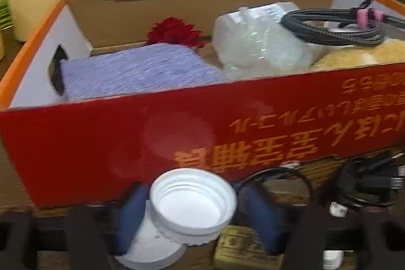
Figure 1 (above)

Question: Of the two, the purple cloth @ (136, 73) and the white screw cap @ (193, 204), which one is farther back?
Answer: the purple cloth

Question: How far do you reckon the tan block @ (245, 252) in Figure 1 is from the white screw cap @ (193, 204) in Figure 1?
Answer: 34 mm

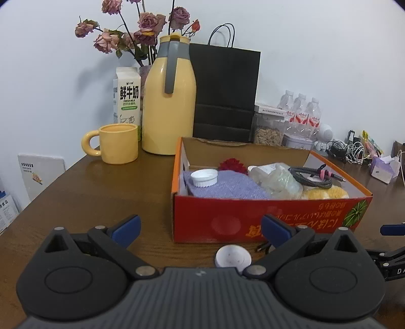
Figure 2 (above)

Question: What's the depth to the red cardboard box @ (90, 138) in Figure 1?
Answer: 158 mm

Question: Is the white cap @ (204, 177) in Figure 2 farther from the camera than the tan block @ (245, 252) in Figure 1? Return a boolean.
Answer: true

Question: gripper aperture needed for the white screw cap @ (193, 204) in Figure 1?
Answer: 40 mm

